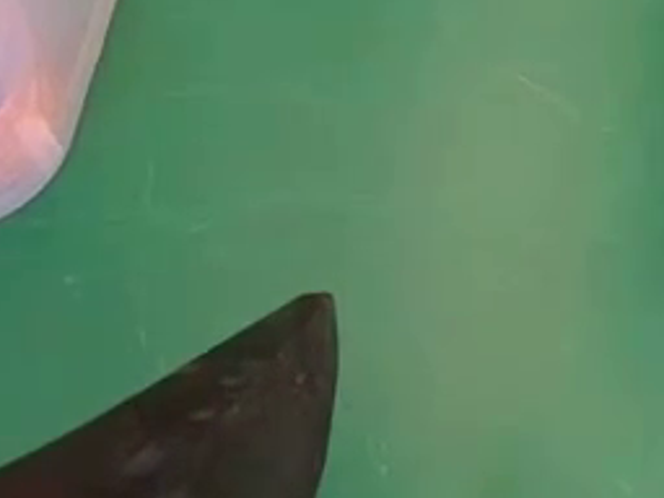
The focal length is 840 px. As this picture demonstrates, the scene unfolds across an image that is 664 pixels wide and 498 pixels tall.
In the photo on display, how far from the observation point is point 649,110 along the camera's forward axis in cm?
20.4

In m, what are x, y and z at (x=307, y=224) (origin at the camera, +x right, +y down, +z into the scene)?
(-0.005, -0.006, 0.194)

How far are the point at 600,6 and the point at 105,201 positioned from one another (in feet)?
0.434

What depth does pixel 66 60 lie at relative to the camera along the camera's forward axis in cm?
18.6

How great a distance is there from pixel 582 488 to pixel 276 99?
0.112m

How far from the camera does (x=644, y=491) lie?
0.178 meters

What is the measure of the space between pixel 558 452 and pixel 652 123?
0.281 ft

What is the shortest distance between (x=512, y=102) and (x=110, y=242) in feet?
0.323

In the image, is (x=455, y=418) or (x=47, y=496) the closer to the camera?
(x=47, y=496)

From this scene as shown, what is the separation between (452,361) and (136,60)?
10.1 centimetres

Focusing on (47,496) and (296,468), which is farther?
(296,468)

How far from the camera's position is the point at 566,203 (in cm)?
19.6

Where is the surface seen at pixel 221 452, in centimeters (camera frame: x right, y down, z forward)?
(-0.9, 1.7, 7.4)

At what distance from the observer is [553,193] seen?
197 mm

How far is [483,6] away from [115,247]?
0.351 ft

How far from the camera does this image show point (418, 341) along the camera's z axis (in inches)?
7.35

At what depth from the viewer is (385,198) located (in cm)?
19.6

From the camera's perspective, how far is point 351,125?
0.660ft

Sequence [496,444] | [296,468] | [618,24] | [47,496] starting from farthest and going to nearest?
[618,24] → [496,444] → [296,468] → [47,496]

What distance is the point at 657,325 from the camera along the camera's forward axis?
0.617 feet

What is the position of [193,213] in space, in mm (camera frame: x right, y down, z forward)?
(-30, -8, 194)

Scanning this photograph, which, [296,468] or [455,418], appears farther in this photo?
[455,418]

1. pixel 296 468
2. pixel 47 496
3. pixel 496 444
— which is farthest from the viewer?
pixel 496 444
